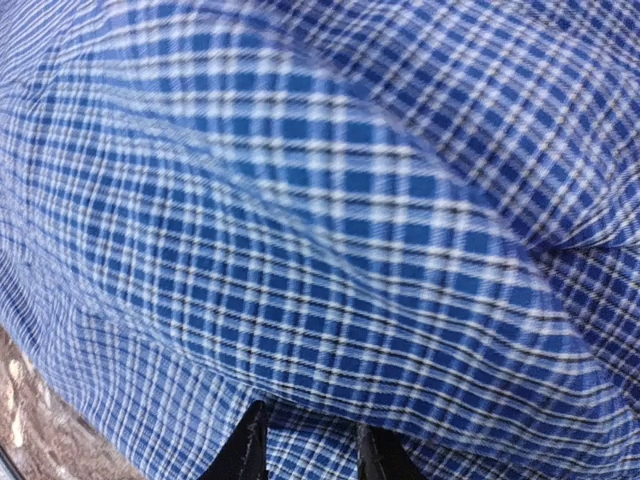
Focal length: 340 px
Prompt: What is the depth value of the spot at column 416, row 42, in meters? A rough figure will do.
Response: around 0.08 m

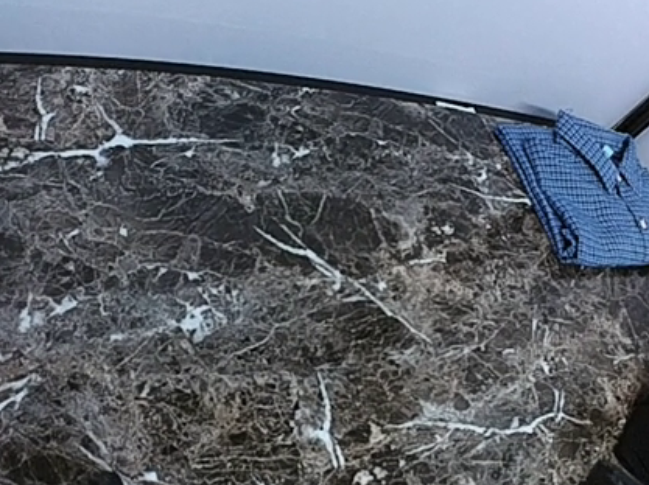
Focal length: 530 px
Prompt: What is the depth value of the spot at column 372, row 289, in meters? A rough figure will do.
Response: around 0.43 m

